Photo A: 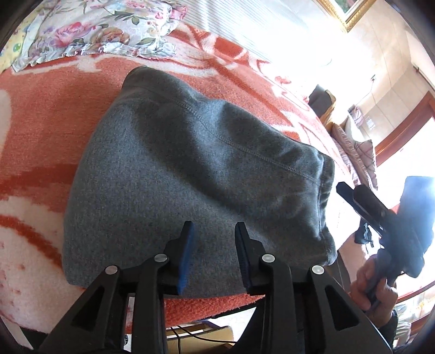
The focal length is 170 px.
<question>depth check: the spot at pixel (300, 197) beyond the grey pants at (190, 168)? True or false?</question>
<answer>True</answer>
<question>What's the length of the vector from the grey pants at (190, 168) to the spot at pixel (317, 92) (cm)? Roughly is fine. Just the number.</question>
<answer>138</answer>
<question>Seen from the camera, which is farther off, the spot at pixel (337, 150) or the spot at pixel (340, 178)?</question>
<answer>spot at pixel (337, 150)</answer>
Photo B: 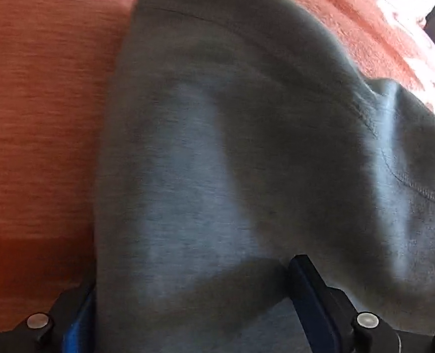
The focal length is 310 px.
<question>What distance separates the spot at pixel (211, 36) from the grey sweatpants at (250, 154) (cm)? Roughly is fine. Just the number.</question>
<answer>5</answer>
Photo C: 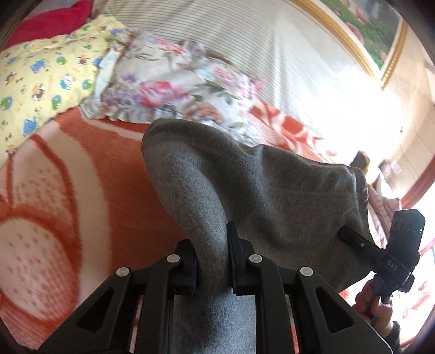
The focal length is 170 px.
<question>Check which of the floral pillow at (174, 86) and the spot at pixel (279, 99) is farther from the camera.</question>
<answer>spot at pixel (279, 99)</answer>
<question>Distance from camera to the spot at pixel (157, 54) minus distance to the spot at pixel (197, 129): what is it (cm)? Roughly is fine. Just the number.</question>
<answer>13</answer>
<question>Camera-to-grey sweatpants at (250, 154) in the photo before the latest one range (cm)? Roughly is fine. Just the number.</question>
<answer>12</answer>
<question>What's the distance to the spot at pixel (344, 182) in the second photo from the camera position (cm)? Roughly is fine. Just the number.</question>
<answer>13</answer>
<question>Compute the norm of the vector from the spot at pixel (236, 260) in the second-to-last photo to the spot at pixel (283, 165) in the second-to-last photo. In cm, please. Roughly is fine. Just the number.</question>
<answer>4</answer>
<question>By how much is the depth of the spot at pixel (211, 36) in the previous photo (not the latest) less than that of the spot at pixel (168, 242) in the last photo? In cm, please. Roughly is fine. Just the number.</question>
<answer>8</answer>
